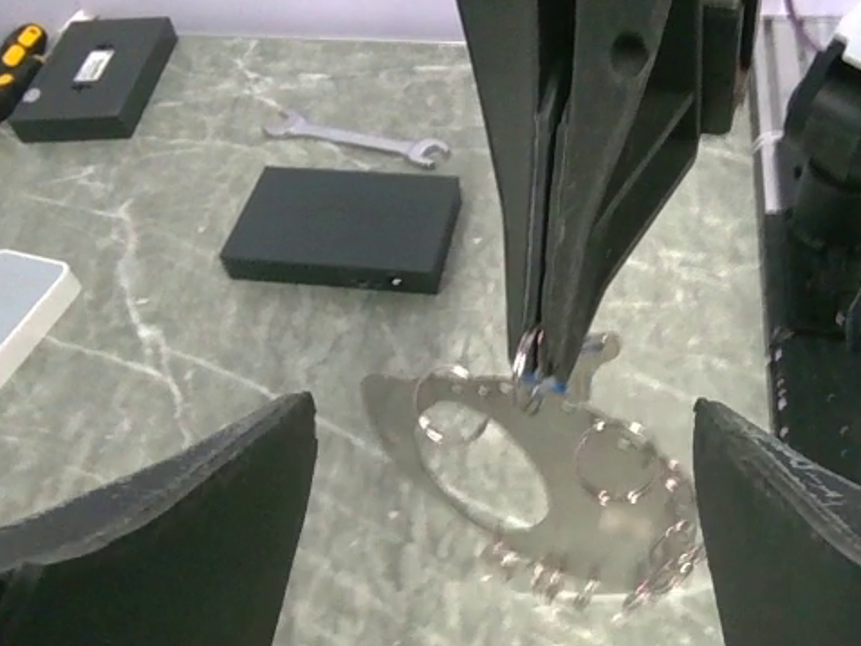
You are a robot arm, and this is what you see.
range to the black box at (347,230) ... 57 cm
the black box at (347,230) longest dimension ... 16 cm
